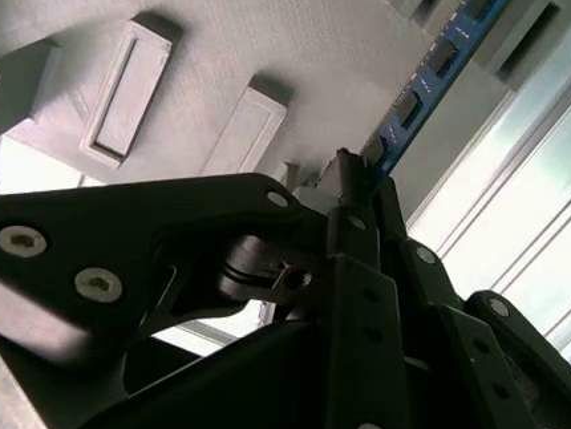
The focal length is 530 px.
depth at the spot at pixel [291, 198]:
121 millimeters
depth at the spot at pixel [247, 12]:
195 millimeters
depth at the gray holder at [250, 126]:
207 millimeters
